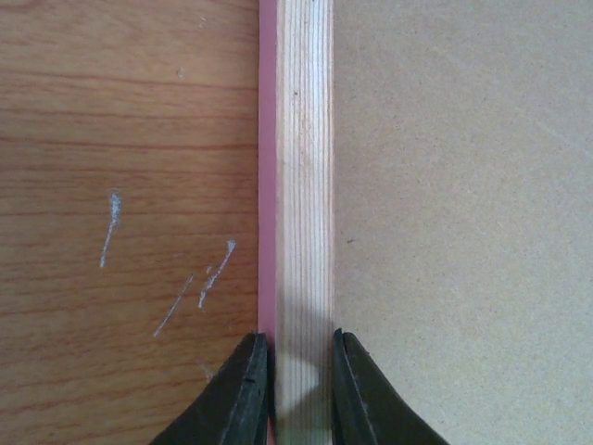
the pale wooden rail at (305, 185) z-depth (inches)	3.4
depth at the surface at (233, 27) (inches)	4.1
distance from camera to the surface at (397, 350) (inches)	4.5
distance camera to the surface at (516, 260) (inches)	5.1
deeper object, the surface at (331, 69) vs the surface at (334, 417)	surface at (331, 69)
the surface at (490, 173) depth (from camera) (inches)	5.0
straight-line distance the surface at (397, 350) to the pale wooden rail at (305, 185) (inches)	2.5
